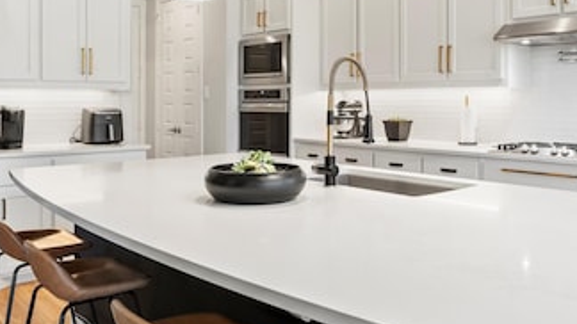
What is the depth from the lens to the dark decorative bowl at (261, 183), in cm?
189.1
